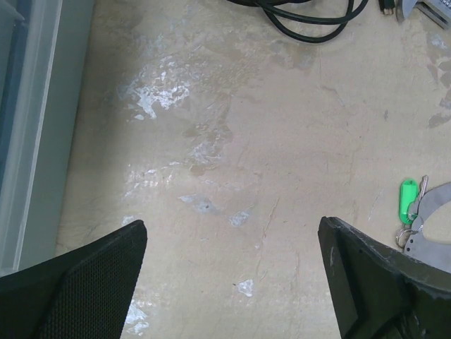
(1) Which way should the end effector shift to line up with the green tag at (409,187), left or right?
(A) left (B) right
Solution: (B)
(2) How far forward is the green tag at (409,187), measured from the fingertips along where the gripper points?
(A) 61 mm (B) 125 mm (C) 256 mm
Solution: (B)
